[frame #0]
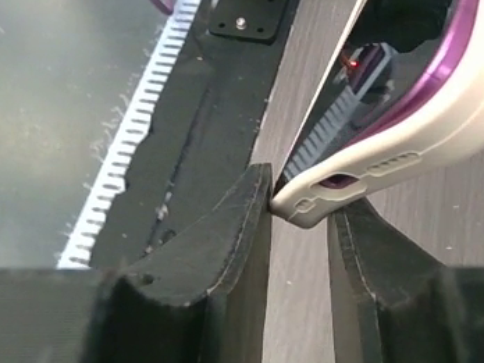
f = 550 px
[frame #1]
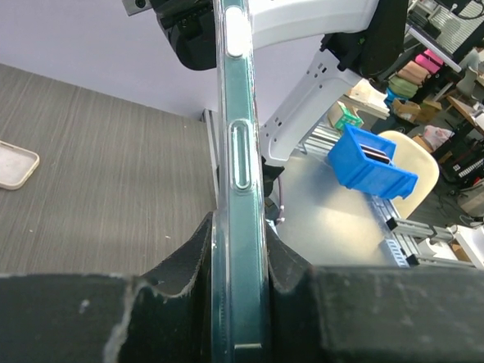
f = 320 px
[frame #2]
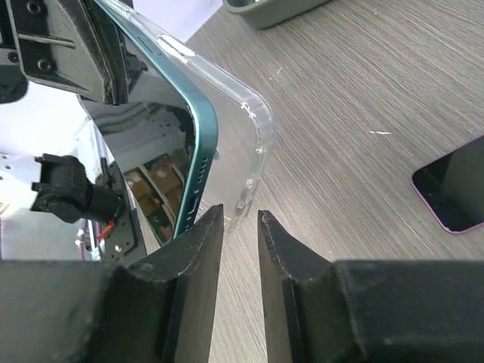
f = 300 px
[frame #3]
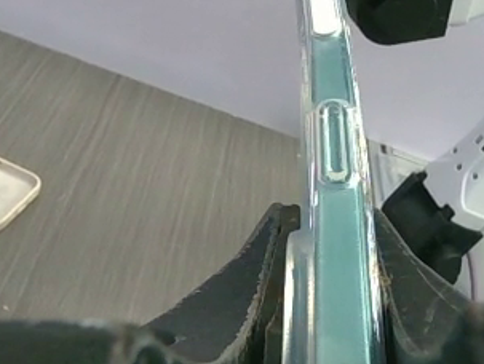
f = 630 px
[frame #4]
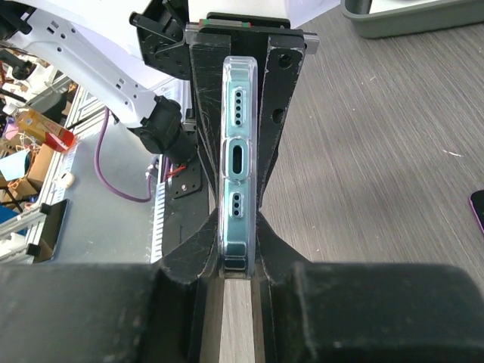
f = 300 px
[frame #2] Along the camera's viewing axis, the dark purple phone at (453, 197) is 271 mm out.
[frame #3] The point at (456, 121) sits 862 mm from the camera.
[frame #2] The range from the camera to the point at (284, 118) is 411 mm.
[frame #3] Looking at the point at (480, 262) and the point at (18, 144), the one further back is the point at (480, 262).
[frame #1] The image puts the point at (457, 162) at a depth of 3703 mm.
